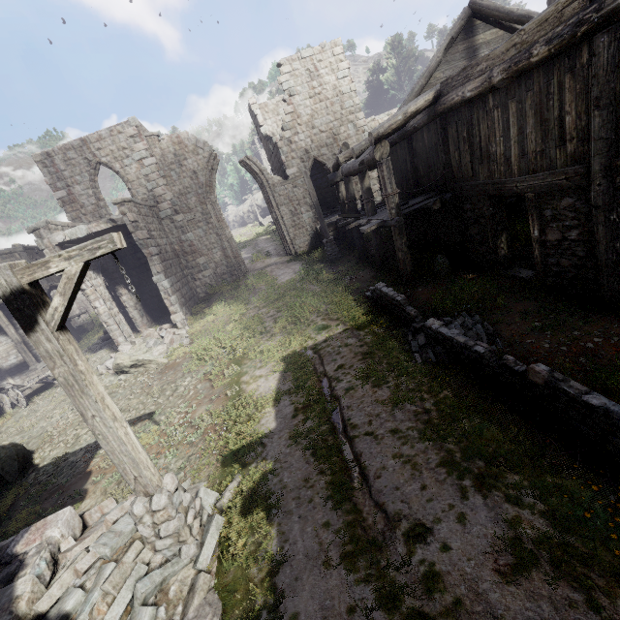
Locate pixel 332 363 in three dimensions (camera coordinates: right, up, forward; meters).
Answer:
(0.59, -1.39, 8.04)

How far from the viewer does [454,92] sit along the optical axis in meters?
8.59

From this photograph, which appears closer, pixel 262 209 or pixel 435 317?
pixel 435 317

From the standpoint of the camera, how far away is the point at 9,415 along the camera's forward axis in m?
14.6

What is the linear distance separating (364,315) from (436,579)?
7.25 m

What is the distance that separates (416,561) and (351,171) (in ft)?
40.1

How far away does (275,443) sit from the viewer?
20.2ft

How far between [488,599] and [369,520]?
1495 mm

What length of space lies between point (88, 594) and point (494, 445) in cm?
601

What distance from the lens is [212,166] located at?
19094 mm

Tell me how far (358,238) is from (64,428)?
542 inches

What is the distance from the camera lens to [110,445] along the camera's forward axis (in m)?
4.25

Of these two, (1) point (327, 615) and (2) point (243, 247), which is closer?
(1) point (327, 615)

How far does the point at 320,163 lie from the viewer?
20.4 metres

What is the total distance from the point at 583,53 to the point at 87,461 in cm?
1392

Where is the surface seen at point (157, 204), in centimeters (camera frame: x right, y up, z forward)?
(-920, 634, 1869)

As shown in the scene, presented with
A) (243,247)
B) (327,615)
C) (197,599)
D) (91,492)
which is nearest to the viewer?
(327,615)

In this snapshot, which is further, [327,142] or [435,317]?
[327,142]

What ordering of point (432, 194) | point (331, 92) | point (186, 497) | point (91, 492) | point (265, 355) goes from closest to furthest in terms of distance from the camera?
point (186, 497), point (91, 492), point (265, 355), point (432, 194), point (331, 92)

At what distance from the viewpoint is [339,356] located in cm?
820

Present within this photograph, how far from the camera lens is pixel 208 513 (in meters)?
5.22

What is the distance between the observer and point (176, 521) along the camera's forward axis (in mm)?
4480

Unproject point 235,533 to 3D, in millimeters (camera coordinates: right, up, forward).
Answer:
(-1128, -3399, 4719)
